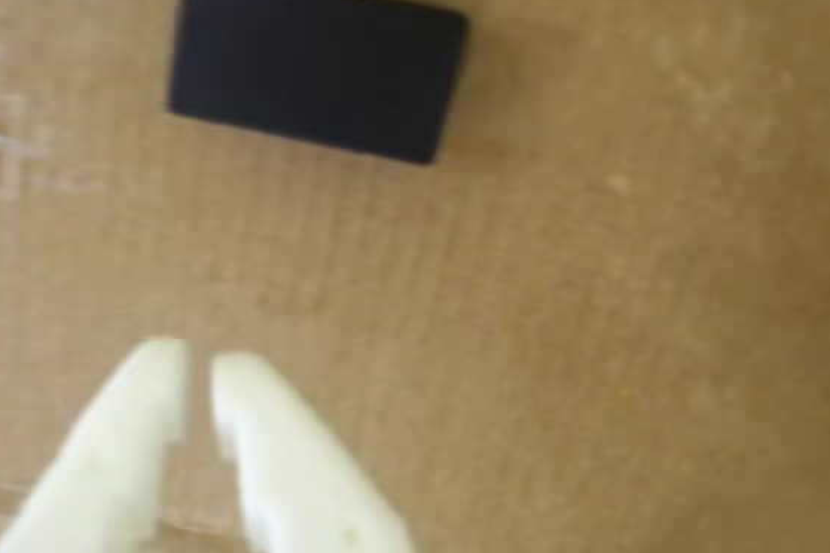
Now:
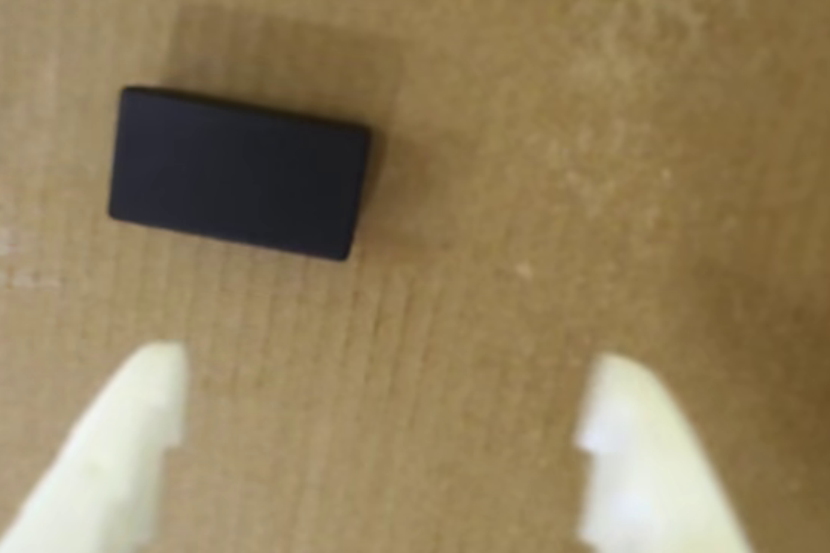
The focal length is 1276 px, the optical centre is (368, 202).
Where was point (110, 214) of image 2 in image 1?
[171, 108]
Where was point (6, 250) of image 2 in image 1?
[48, 151]
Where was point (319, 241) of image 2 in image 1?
[402, 143]
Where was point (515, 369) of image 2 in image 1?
[603, 292]
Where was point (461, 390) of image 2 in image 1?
[543, 313]
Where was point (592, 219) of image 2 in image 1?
[698, 128]
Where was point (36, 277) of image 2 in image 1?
[80, 181]
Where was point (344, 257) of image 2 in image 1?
[428, 163]
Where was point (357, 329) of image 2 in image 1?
[432, 244]
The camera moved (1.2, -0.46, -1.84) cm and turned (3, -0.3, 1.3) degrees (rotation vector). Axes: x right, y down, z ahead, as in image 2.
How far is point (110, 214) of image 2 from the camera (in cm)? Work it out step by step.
In image 1: (171, 108)
Lens distortion: small
Without the rotation = (171, 108) rotated by (-3, 0.3, -1.3) degrees = (177, 179)
Shift in x = 177 − 110 = 67 px
Pixels from centre = 177 − 368 = -191 px
Depth = (focal length × move right − pixels from centre × move ahead) / shift = (1276 × 1.2 − (-191) × (-1.84)) / 67 = (1531.2 − 351.44) / 67 = 1179.76 / 67 = 17.6 cm
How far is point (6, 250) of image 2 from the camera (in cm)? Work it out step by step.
In image 1: (48, 151)
Lens distortion: small
Without the rotation = (48, 151) rotated by (-3, 0.3, -1.3) degrees = (55, 225)
Shift in x = 55 − 6 = 49 px
Pixels from centre = 55 − 368 = -313 px
Depth = (focal length × move right − pixels from centre × move ahead) / shift = (1276 × 1.2 − (-313) × (-1.84)) / 49 = (1531.2 − 575.92) / 49 = 955.28 / 49 = 19.5 cm
